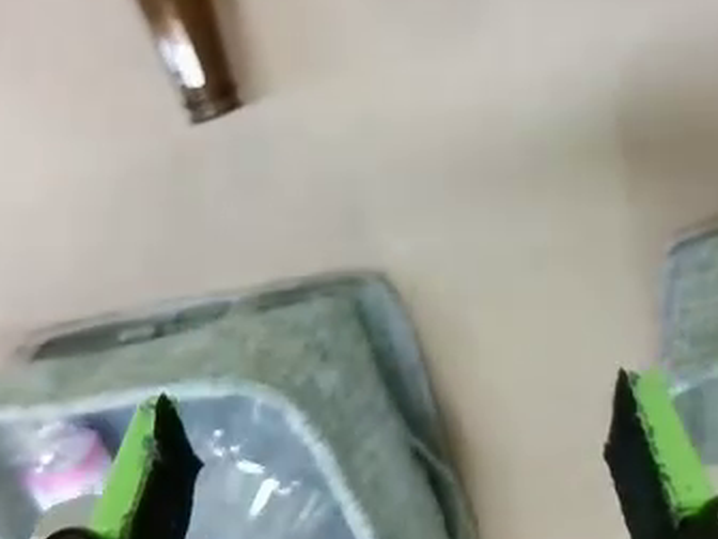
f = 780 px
Question: Please tell me whether pixel column 43, row 163 or pixel column 505, row 418 is farther from the camera.
Answer: Pixel column 43, row 163.

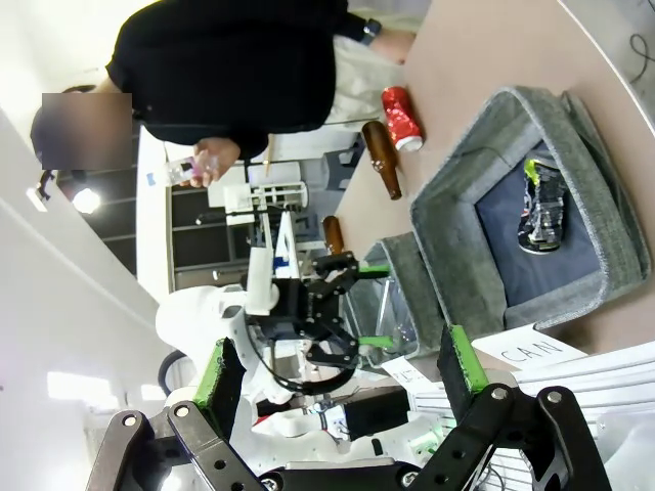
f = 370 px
Question: Please tell me whether pixel column 149, row 295 or pixel column 637, row 347 is farther from the camera.
Answer: Pixel column 149, row 295.

